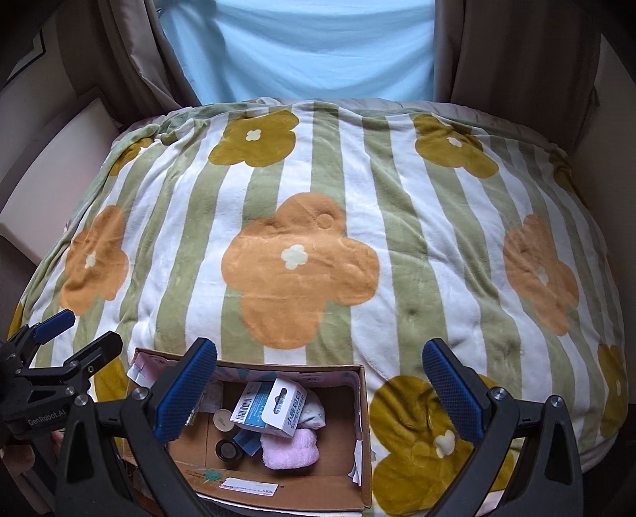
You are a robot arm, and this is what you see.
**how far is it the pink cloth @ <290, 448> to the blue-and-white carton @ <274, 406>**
6.1 cm

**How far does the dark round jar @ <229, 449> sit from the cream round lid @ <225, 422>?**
4.3 cm

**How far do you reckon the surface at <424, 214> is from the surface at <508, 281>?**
20.9 cm

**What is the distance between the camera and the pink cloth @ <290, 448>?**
22.8 cm

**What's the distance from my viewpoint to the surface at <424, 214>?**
41.6 cm

